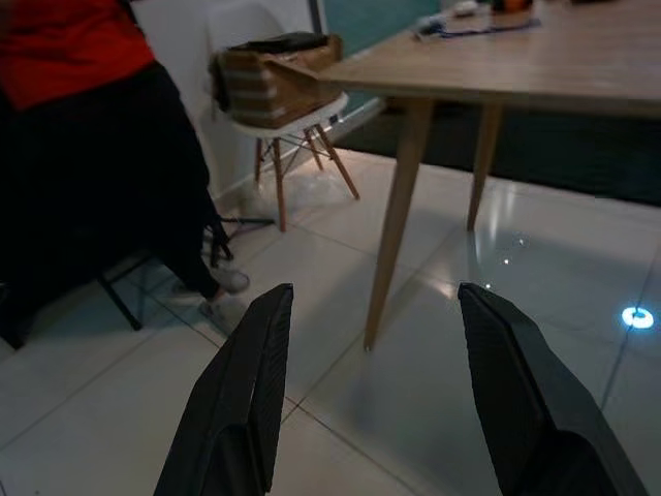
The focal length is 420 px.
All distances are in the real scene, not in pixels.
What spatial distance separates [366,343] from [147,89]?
0.806 meters

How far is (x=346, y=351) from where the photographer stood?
1107 mm

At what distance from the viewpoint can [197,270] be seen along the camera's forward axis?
1.177 meters

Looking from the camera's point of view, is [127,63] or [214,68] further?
[214,68]

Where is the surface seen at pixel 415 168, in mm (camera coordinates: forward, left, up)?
(794, -160, 138)

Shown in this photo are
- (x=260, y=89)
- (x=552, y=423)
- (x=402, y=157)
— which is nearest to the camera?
(x=552, y=423)

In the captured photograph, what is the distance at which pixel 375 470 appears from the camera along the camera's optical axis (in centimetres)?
86.5

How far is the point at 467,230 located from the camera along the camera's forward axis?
1.380 metres

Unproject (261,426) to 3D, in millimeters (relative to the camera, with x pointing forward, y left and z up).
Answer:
(70, 12, -31)

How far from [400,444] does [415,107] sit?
2.260ft

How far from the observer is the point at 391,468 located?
2.829 ft

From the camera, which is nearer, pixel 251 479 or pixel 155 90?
pixel 251 479

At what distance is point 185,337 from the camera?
1233mm

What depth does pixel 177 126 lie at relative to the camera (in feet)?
3.288

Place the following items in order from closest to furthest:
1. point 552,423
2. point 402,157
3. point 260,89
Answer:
point 552,423, point 402,157, point 260,89

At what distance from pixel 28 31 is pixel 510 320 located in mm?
1080

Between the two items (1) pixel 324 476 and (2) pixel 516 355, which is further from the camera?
(1) pixel 324 476

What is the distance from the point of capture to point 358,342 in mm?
1123

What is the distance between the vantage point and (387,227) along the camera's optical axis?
860 mm

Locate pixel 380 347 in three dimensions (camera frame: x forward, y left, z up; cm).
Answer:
(109.4, -12.9, -27.6)

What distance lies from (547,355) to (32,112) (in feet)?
3.541

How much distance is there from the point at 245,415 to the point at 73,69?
1039 millimetres

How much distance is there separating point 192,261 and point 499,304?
3.770ft
